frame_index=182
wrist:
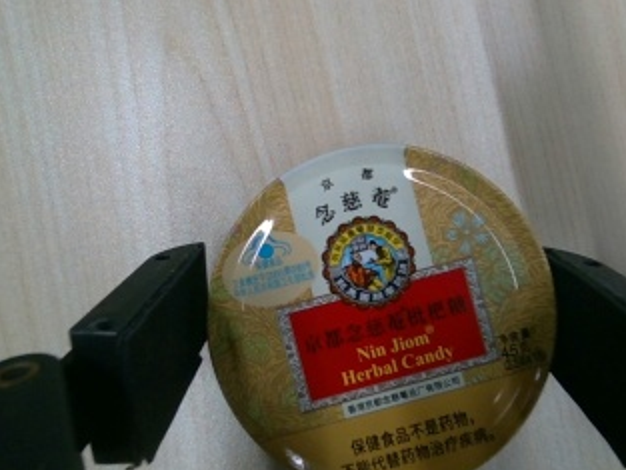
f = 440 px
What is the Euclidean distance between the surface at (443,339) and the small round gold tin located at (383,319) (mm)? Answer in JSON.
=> {"estimate_mm": 13}
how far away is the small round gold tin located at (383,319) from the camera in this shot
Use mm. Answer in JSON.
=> {"estimate_mm": 87}
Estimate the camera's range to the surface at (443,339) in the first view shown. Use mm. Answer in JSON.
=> {"estimate_mm": 86}
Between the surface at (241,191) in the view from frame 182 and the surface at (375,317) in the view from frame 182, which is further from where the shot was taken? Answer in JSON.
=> {"estimate": "surface at (241,191) in the view from frame 182"}
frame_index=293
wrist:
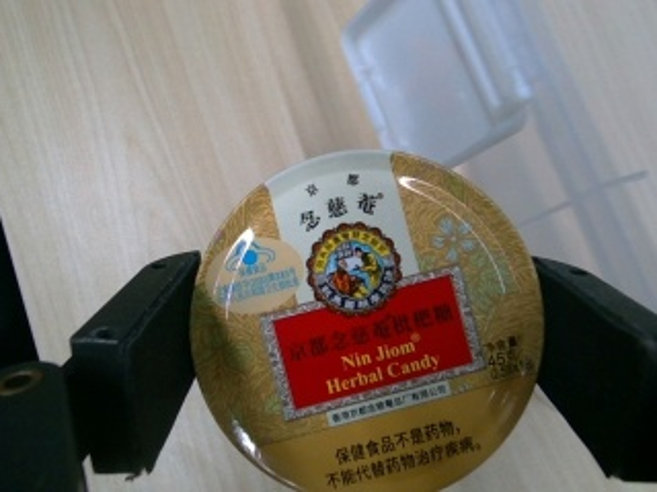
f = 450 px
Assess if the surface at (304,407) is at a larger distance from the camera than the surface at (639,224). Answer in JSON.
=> {"estimate": false}
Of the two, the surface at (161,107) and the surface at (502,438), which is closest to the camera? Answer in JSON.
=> {"estimate": "surface at (502,438)"}
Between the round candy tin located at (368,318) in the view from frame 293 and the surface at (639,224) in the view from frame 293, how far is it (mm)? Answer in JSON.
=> {"estimate_mm": 210}
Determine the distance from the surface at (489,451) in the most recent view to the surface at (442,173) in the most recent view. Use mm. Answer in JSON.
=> {"estimate_mm": 48}
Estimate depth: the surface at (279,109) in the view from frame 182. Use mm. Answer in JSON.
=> {"estimate_mm": 111}
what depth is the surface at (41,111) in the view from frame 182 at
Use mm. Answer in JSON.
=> {"estimate_mm": 113}
